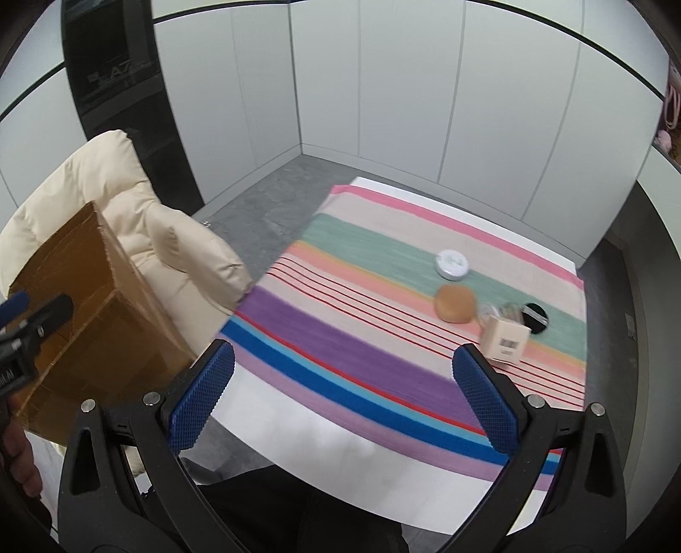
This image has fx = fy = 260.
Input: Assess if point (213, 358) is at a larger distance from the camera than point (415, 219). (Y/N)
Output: N
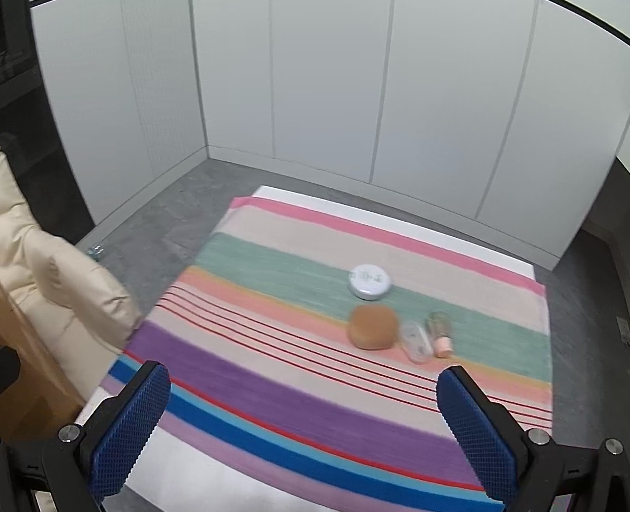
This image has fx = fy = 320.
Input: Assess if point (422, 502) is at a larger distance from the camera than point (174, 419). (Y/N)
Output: N
